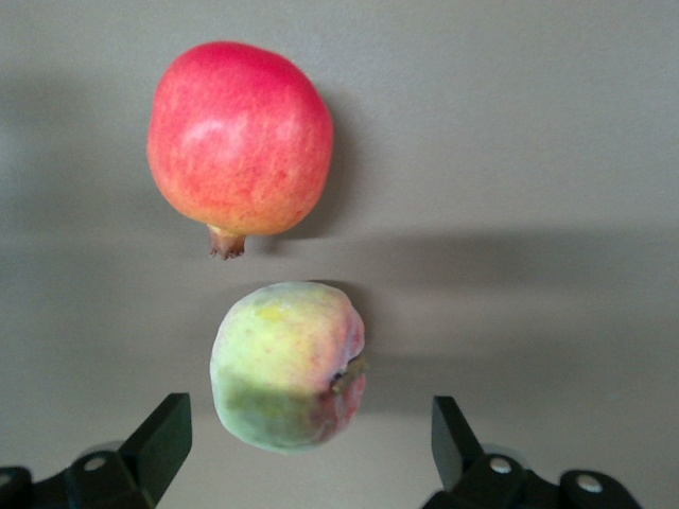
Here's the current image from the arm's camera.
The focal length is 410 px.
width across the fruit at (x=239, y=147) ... 7.1 cm
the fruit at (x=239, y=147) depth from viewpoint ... 14.3 cm
